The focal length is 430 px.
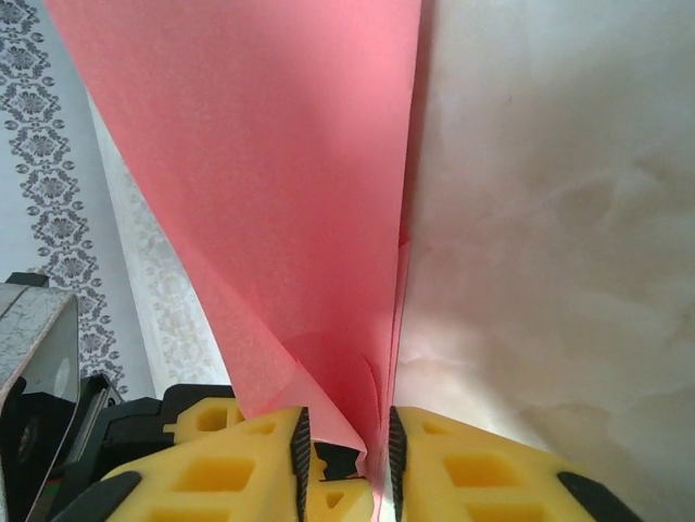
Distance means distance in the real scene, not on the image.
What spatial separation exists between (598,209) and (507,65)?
0.031 metres

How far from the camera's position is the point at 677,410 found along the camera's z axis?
66mm

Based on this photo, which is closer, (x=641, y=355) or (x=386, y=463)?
(x=641, y=355)

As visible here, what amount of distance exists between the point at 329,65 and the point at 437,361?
0.253ft

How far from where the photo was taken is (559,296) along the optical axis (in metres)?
0.078

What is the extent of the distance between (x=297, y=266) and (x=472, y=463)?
0.220ft

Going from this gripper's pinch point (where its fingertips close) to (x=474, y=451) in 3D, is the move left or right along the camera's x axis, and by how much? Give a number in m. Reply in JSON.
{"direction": "right", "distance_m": 0.020}

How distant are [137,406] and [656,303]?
0.149 m

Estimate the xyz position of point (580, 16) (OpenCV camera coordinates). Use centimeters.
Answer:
(3.6, -3.9, 6.6)

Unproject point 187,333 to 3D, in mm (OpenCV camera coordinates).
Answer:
(-140, 59, 372)

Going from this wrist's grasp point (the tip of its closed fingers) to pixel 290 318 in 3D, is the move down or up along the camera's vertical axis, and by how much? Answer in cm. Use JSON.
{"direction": "up", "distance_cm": 2.0}

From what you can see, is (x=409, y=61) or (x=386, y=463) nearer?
(x=409, y=61)

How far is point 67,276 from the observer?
2.069ft

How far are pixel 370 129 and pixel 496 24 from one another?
0.034 m

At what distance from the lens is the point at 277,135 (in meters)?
0.109

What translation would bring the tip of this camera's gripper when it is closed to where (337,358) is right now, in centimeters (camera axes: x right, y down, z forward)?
(-0.4, -0.8, 3.2)

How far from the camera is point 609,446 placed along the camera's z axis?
7.6 cm

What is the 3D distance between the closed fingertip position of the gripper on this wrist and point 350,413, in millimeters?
36

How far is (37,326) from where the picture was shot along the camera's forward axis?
0.096m

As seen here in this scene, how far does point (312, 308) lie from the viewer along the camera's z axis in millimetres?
122

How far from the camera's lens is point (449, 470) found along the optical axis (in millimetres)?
67

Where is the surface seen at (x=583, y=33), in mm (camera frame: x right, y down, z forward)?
(37, -36, 66)

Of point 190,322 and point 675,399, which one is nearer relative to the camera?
point 675,399

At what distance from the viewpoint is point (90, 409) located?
0.153 m

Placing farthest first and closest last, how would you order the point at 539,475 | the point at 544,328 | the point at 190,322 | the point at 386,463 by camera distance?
the point at 190,322
the point at 386,463
the point at 544,328
the point at 539,475

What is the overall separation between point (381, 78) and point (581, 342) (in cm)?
6.8

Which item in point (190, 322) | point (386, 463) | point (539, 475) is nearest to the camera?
point (539, 475)
